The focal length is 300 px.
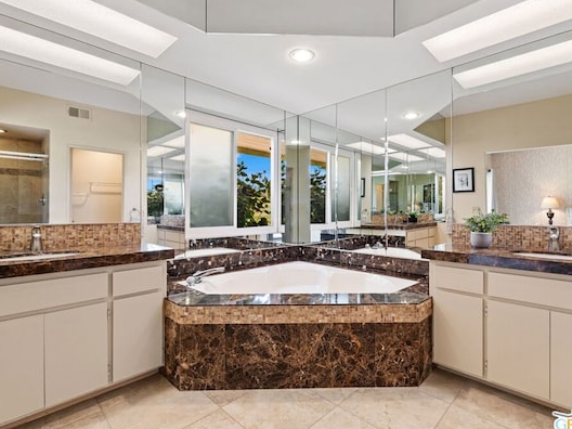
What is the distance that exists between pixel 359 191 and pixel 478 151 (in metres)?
1.14

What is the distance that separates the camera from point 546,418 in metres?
1.63

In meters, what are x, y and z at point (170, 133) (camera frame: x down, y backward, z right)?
(-0.70, -2.71, -1.00)

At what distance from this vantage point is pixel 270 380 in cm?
196

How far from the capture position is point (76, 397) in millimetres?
1848

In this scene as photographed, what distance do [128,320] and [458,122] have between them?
2855 mm

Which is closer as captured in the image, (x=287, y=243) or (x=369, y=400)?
(x=369, y=400)

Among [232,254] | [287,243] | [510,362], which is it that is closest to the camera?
[510,362]

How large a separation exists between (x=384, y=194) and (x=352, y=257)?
677mm

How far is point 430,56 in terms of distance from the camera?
83.8 inches

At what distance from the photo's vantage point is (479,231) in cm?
222

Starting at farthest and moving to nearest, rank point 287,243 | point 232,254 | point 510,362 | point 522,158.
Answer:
point 287,243 > point 232,254 > point 522,158 > point 510,362

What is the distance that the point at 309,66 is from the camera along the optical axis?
2346 millimetres

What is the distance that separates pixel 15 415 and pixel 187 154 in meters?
2.03

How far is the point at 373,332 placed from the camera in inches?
74.7

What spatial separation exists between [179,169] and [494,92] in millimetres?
2663

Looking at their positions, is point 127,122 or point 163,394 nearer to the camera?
point 163,394

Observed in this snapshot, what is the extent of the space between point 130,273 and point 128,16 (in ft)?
5.13

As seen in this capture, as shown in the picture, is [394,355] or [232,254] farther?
[232,254]

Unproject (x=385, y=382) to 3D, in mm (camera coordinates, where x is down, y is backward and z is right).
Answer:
(1091, -1932, 646)

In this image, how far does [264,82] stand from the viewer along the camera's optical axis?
2.66 m

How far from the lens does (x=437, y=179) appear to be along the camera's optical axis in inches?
100

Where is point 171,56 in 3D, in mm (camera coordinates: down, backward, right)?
(-1155, -2269, -830)
